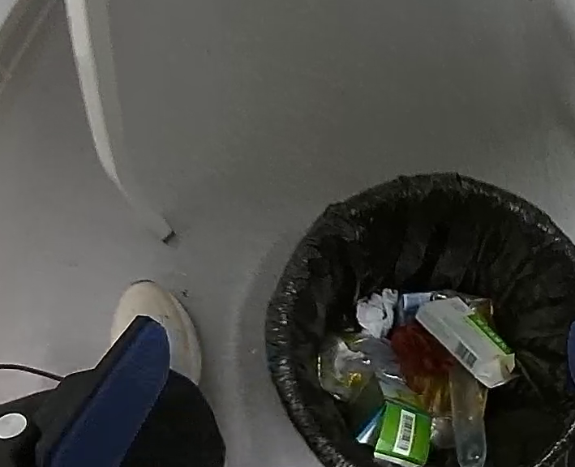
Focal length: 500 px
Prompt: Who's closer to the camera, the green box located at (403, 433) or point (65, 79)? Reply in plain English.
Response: It looks like the green box located at (403, 433) is nearer.

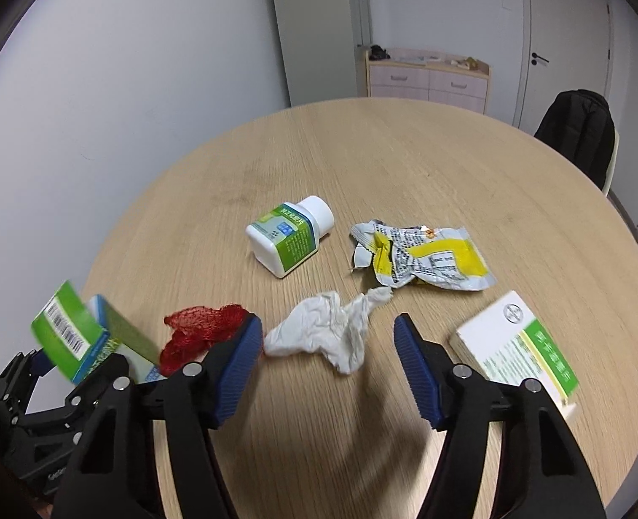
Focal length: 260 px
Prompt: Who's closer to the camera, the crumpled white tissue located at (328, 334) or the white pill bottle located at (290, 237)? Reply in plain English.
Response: It looks like the crumpled white tissue is nearer.

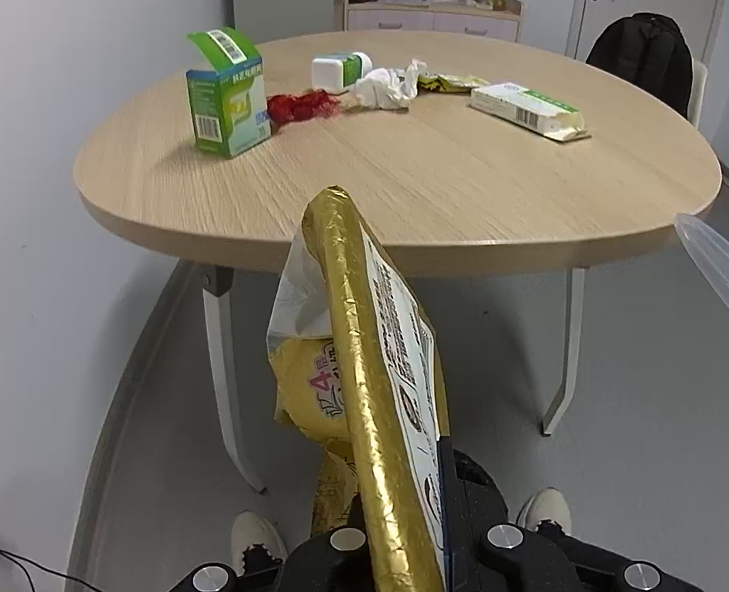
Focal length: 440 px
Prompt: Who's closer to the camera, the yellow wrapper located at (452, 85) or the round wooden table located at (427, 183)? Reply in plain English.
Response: It looks like the round wooden table is nearer.

